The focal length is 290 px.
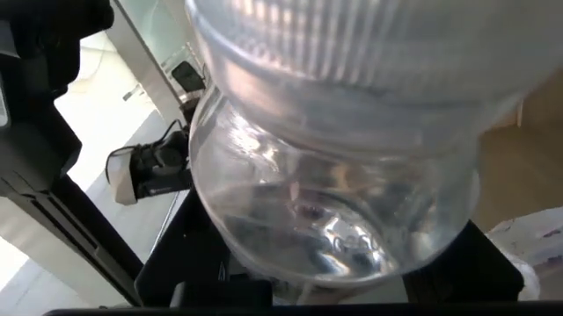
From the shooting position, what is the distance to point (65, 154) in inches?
11.45

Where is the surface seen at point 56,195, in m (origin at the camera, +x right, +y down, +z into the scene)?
(-0.247, 0.044, 0.311)

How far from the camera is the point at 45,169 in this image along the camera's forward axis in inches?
11.15

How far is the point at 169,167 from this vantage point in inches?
28.06

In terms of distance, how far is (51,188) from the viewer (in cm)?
30.1

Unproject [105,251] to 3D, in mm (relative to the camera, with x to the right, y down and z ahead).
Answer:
(-228, 125, 366)

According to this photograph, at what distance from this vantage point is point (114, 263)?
379mm

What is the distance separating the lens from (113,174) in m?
0.716

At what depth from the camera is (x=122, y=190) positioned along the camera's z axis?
74.7cm

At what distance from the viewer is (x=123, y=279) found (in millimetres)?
392

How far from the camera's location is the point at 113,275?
389 mm

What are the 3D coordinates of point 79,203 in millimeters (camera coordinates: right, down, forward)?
(-238, 57, 335)
